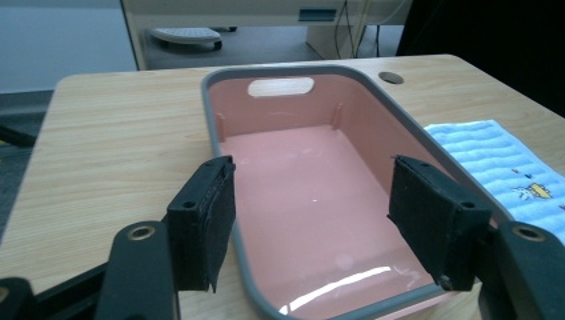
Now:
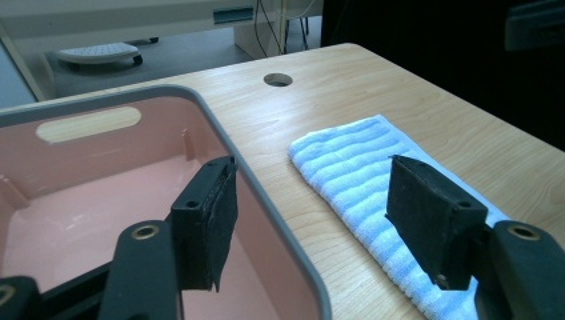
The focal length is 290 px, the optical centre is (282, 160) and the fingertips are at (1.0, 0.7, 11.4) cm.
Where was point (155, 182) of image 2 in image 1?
[307, 143]
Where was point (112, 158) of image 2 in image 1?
[282, 116]
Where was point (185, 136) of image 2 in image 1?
[340, 109]
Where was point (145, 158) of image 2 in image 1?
[302, 121]
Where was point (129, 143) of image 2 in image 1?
[297, 107]
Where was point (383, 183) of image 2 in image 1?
[502, 174]
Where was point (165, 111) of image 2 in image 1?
[332, 86]
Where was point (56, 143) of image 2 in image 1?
[255, 97]
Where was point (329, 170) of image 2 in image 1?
[455, 155]
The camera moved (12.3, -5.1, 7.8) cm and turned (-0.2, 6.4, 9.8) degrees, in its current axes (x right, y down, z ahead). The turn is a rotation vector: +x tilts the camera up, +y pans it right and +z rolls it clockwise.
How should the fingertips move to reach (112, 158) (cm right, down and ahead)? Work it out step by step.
In image 1: (282, 116)
Lens distortion: small
Corrected for the turn = (282, 116) rotated by (0.2, -6.4, -9.8) degrees = (242, 118)
Parallax in x = 242 - 112 = 130 px
Pixels from centre = 242 - 282 = -40 px
Depth = (focal length · move right - pixels from centre · move ahead) / parallax = (290 · 12.3 - (-40) · 7.8) / 130 = (3567 - (-312)) / 130 = 3879 / 130 = 29.8 cm
Right of the camera = (x - centre x) · depth / focal length = (112 - 282) · 29.8 / 290 = -17.5 cm
Down from the camera = (y - centre y) · depth / focal length = (158 - 160) · 29.8 / 290 = -0.2 cm
Offset = (right, down, depth) - fingertips = (-17.5, -0.2, 29.8) - (1.0, 0.7, 11.4) = (-18.5, -0.9, 18.4) cm
Would the fingertips close on that exact spot? no
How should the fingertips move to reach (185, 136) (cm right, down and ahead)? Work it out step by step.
In image 1: (340, 109)
Lens distortion: small
Corrected for the turn = (340, 109) rotated by (0.2, -6.4, -9.8) degrees = (298, 102)
Parallax in x = 298 - 185 = 113 px
Pixels from centre = 298 - 282 = 16 px
Depth = (focal length · move right - pixels from centre · move ahead) / parallax = (290 · 12.3 - 16 · 7.8) / 113 = (3567 - 124.8) / 113 = 3442.2 / 113 = 30.5 cm
Right of the camera = (x - centre x) · depth / focal length = (185 - 282) · 30.5 / 290 = -10.2 cm
Down from the camera = (y - centre y) · depth / focal length = (136 - 160) · 30.5 / 290 = -2.5 cm
Offset = (right, down, depth) - fingertips = (-10.2, -2.5, 30.5) - (1.0, 0.7, 11.4) = (-11.2, -3.2, 19.1) cm
Would the fingertips close on that exact spot? no
